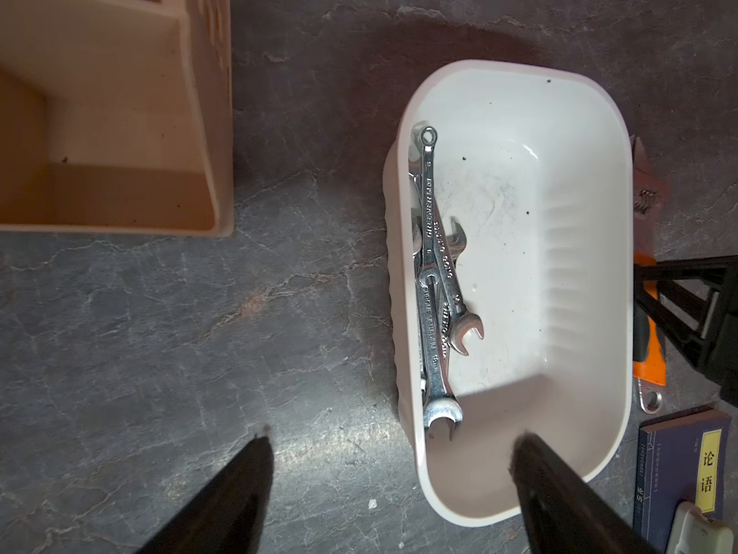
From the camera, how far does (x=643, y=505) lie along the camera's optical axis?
30.2 centimetres

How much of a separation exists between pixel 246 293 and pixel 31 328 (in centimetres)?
10.3

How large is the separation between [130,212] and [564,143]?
0.910ft

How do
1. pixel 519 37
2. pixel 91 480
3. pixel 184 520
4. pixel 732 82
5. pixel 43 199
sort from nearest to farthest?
pixel 184 520 → pixel 43 199 → pixel 91 480 → pixel 519 37 → pixel 732 82

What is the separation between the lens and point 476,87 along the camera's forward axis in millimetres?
171

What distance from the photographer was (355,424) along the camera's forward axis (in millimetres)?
224

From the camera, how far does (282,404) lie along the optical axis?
0.693 ft

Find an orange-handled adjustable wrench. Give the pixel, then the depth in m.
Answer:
(647, 370), 0.237 m

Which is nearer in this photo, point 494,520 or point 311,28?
point 494,520

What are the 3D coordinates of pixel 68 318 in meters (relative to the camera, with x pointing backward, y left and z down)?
(-0.180, 0.159, 0.021)

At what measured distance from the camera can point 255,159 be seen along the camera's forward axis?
0.647 ft

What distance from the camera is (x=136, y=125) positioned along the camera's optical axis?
17.4 centimetres

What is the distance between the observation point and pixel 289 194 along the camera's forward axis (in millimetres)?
203

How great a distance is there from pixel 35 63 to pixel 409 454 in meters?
0.282

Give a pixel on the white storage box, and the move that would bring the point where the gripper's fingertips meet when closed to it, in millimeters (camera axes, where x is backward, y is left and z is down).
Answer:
[529, 240], offset (-154, -127, -78)

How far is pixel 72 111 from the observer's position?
167 mm

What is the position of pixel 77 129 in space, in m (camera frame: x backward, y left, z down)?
(-0.168, 0.145, -0.069)

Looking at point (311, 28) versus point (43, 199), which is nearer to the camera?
point (43, 199)

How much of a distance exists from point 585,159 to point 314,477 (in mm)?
282
